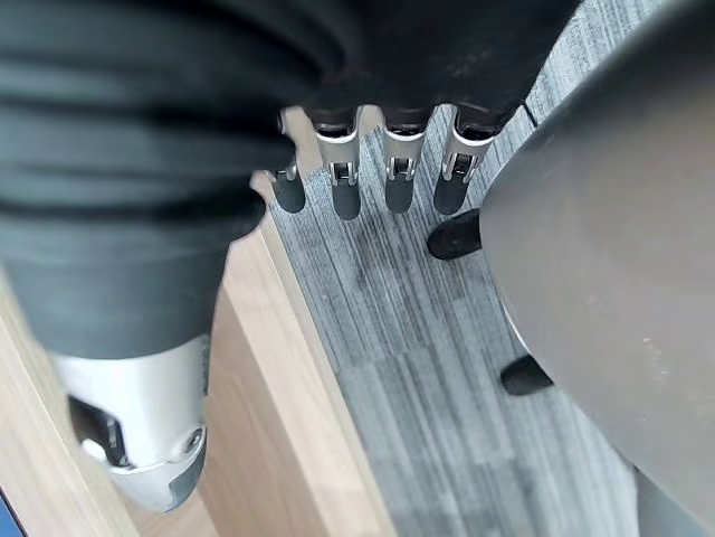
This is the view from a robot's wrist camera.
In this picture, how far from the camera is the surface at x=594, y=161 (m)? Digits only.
0.097
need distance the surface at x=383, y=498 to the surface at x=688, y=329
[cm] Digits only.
74.6
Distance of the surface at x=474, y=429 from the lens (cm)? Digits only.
63.9
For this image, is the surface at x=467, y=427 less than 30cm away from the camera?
No
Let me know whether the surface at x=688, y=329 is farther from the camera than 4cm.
Yes
